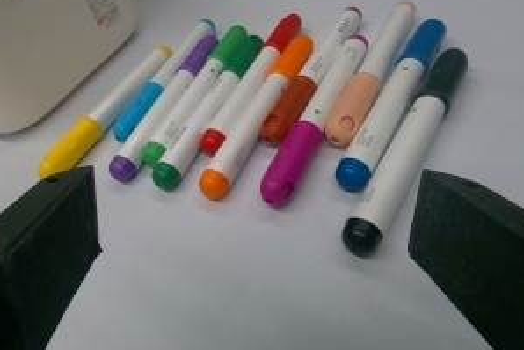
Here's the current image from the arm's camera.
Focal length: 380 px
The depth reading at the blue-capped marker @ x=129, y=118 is 9 inches.
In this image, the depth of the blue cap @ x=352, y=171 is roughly 7 inches.
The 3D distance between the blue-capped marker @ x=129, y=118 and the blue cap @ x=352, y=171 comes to 5 inches.
